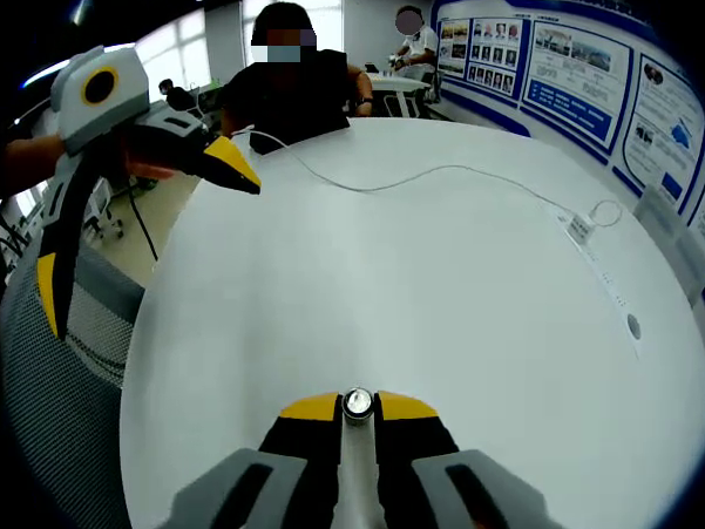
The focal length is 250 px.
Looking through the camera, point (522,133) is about 189.6cm away.
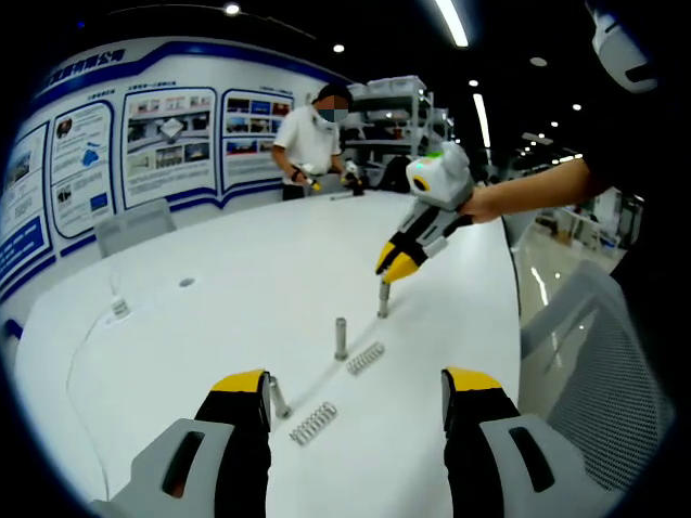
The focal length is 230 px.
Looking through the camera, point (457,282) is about 43.9cm away.
